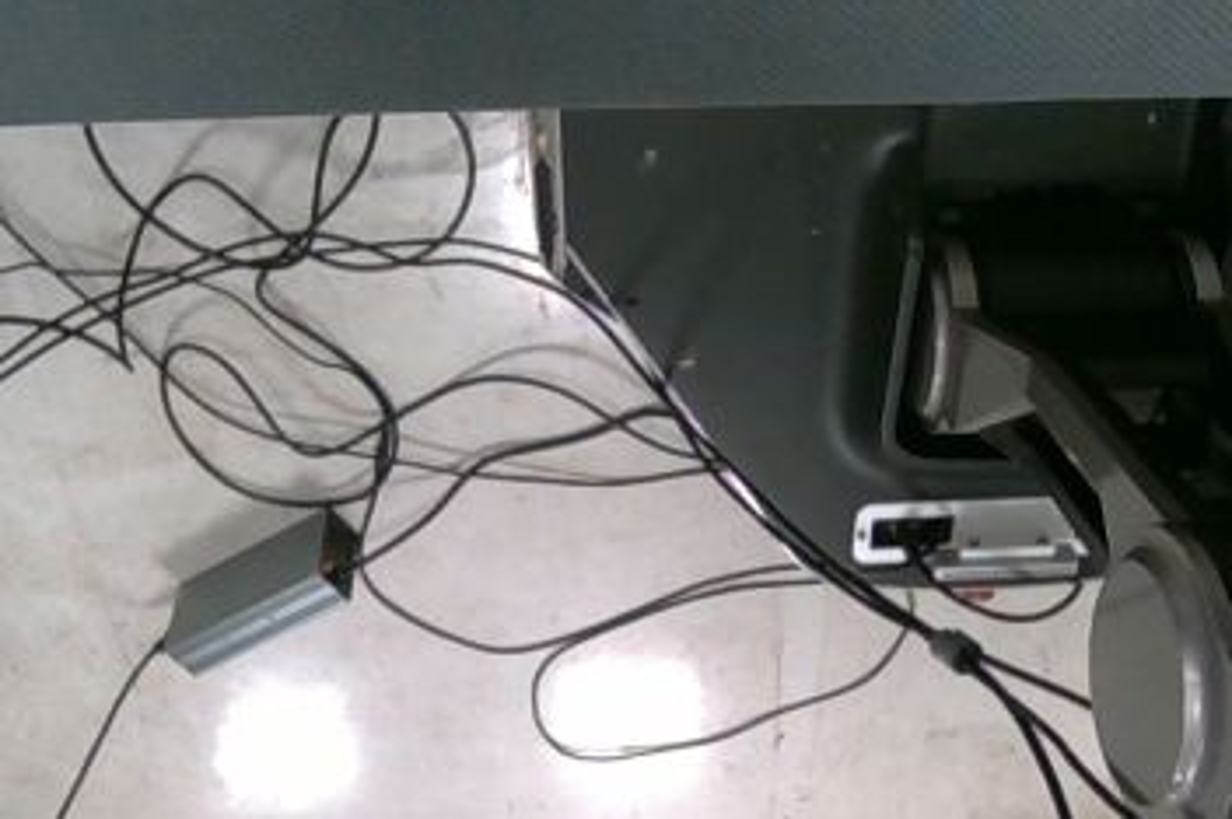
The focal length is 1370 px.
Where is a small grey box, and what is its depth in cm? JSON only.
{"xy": [295, 572], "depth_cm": 133.7}
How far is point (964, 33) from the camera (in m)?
0.170
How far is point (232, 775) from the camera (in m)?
1.681
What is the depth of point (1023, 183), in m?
0.819
